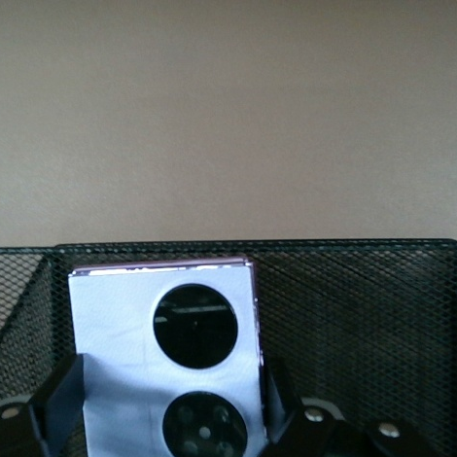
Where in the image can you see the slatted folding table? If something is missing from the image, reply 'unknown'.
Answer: unknown
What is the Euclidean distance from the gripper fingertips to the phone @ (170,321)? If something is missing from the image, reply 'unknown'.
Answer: About 31 millimetres
